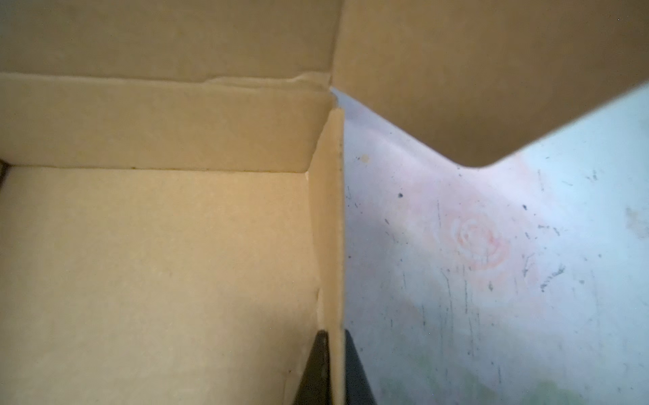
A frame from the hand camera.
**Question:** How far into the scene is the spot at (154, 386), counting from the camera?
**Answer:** 9.4 centimeters

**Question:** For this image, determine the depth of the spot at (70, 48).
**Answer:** 6.2 centimeters

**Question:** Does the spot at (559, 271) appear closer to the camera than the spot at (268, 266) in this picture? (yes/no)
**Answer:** no

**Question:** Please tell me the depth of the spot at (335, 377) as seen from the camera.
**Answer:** 7.1 centimeters

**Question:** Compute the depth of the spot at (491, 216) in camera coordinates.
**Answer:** 15.9 centimeters

